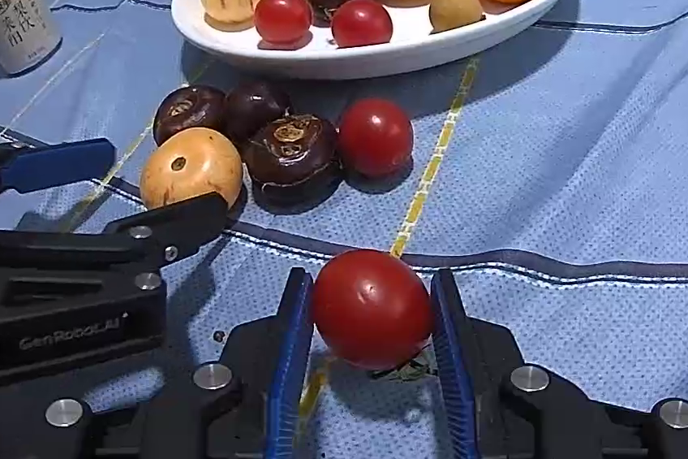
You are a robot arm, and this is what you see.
### If the robot grabbed the tan round fruit at x=192, y=169 when it meant to grab the red tomato at x=375, y=138, did it err to the right or left?
[A] right [B] left
[B]

### If the image is covered over from the bottom upward, is the drink can at x=15, y=19 hidden before the red tomato at x=375, y=138?
[A] yes [B] no
[B]

### If this photo were rotated 90 degrees counterclockwise, would the drink can at x=15, y=19 be below or above the tan round fruit at x=192, y=169?
[A] below [B] above
[A]

### In a left-right flipped copy of this picture, which side would the red tomato at x=375, y=138 be on relative to the drink can at x=15, y=19, right or left?
[A] right [B] left
[B]

